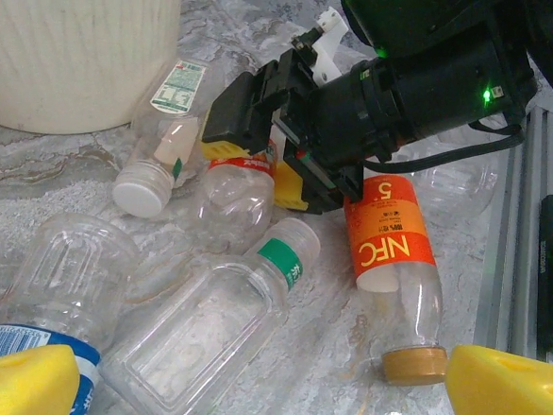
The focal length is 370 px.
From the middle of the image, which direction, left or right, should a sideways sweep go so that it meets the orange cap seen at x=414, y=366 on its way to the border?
right
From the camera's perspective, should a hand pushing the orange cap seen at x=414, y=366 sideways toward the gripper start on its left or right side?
right
